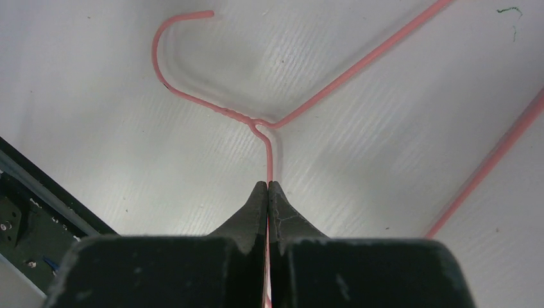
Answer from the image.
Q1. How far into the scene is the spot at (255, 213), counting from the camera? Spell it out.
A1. Ninety-seven millimetres.

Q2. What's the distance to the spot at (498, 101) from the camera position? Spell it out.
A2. One hundred forty-eight millimetres.

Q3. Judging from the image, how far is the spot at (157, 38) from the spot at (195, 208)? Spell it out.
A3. One hundred thirty-eight millimetres.

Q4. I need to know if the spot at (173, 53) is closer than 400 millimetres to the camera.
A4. Yes.

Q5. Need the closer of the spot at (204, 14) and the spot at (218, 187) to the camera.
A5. The spot at (204, 14).

